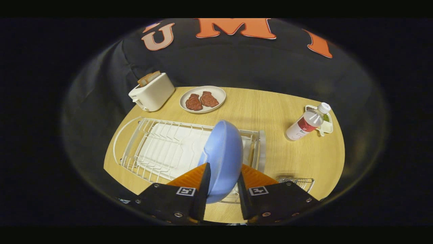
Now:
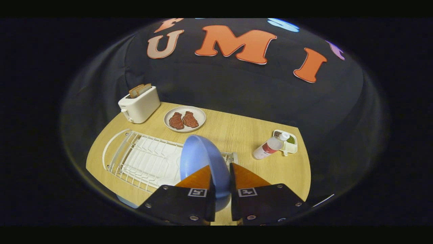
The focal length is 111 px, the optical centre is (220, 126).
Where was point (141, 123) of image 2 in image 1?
[157, 110]
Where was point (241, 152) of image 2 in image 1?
[271, 132]
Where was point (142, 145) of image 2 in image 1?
[155, 131]
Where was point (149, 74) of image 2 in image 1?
[158, 66]
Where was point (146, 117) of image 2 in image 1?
[162, 103]
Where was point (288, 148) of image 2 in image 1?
[323, 127]
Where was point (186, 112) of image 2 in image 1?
[204, 92]
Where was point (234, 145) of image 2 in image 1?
[263, 124]
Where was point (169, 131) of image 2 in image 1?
[187, 113]
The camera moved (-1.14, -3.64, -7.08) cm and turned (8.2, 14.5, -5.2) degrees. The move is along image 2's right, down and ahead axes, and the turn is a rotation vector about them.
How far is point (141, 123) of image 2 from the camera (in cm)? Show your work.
Same point in image 1: (157, 110)
Lens distortion: too large to triangulate
Depth ~ 42.9 cm
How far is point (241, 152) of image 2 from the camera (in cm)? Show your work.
Same point in image 1: (271, 132)
Lens distortion: too large to triangulate
Depth ~ 43.4 cm
